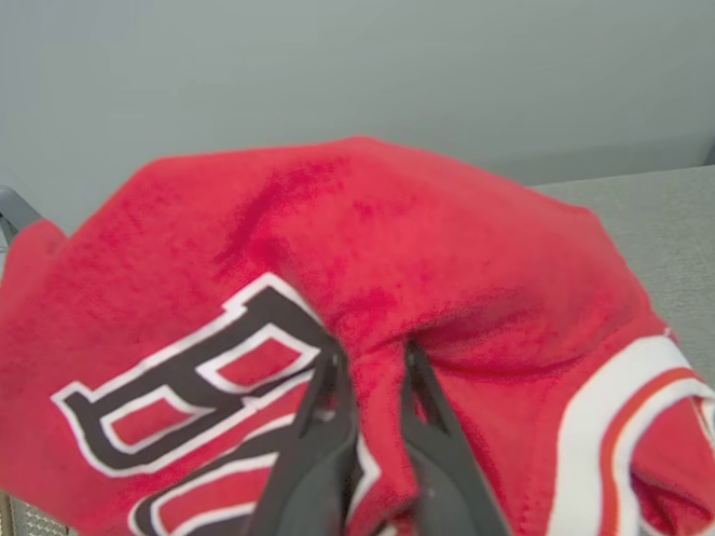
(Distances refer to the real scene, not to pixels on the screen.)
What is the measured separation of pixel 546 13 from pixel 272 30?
0.896 ft

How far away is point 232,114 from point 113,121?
5.43 inches

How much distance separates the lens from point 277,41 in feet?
1.839

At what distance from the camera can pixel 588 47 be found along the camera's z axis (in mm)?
566

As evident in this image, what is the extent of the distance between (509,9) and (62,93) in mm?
482

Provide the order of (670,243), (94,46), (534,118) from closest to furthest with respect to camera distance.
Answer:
(670,243)
(94,46)
(534,118)

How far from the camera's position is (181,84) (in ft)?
1.965

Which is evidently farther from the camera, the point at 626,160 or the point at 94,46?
the point at 626,160

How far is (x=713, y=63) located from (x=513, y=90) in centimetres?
22.3

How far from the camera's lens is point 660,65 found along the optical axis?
22.86 inches

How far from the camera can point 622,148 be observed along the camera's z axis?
67.9cm

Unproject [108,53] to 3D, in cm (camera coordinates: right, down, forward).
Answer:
(-25.4, -21.9, 56.8)

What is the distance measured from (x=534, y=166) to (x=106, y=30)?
0.516 metres

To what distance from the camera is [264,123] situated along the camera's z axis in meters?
0.639

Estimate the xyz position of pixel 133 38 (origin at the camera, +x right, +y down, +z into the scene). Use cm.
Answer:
(-22.3, -22.9, 55.5)

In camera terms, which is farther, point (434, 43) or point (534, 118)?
point (534, 118)

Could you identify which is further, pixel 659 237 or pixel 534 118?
pixel 534 118

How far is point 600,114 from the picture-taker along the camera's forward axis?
0.635 meters

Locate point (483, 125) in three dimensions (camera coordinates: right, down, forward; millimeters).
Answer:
(152, -171, 646)

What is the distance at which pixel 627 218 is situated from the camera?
370 mm

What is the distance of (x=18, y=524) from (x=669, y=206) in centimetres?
70.9

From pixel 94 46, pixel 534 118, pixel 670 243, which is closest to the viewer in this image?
pixel 670 243

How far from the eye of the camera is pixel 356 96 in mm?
611
